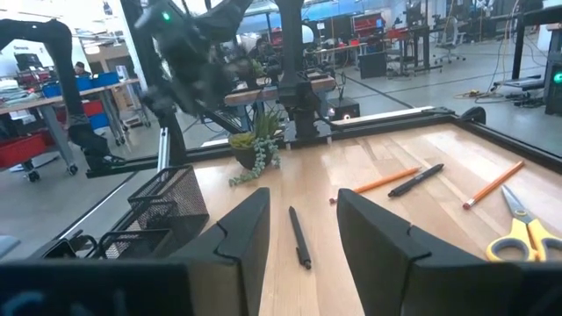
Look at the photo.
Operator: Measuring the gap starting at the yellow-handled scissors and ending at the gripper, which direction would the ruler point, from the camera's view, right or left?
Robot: Left.
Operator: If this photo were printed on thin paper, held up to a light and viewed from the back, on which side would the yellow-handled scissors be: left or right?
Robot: Left.
